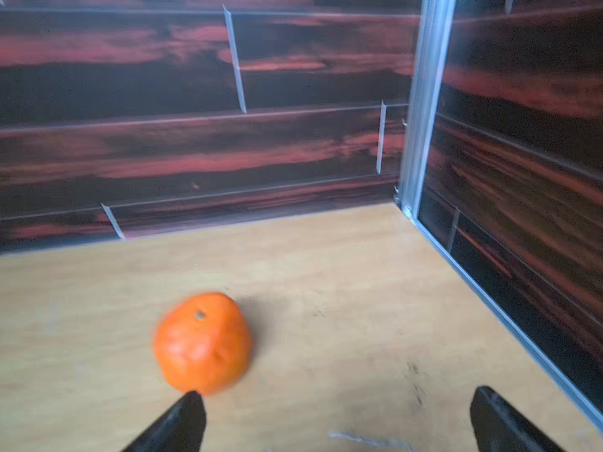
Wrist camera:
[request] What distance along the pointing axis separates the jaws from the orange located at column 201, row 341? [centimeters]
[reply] Looks like 9.4 cm.
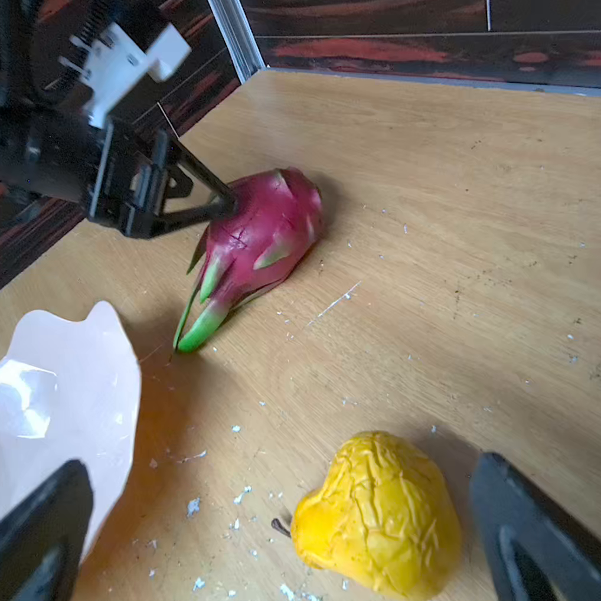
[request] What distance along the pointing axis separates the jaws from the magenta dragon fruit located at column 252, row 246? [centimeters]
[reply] Looks like 23.5 cm.
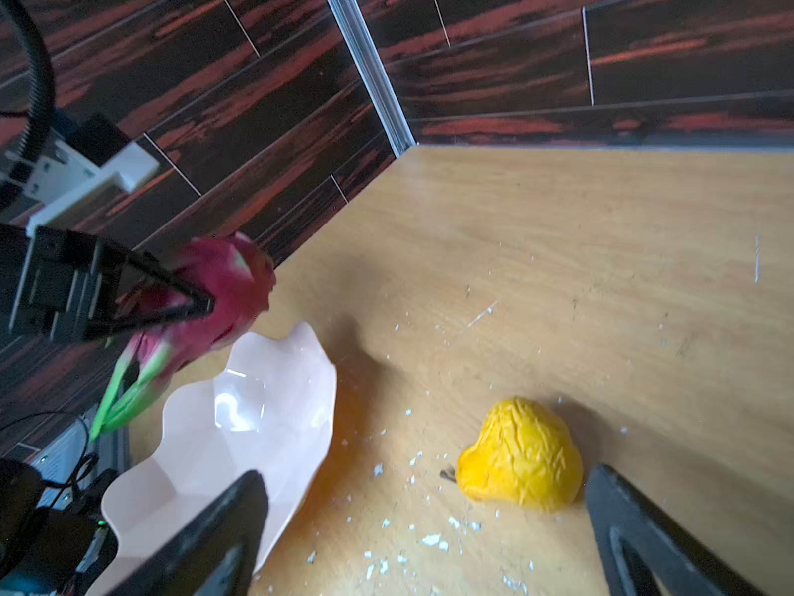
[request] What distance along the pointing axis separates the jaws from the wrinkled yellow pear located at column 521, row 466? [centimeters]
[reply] Looks like 7.2 cm.
